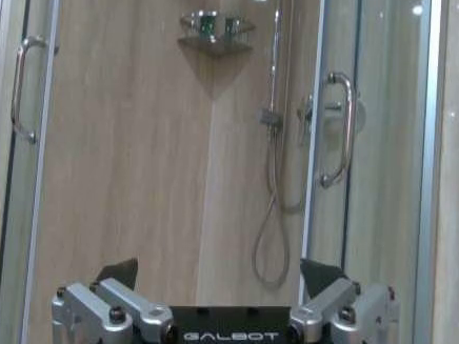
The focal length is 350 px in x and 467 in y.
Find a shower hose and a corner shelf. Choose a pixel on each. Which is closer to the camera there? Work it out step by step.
Shower hose: pixel (273, 202), depth ≈ 121.5 cm
Corner shelf: pixel (217, 31), depth ≈ 140.2 cm
Comparison: 121.5 < 140.2
Closer: shower hose
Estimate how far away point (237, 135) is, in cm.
139.3
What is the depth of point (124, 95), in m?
1.283
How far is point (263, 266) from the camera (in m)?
1.216
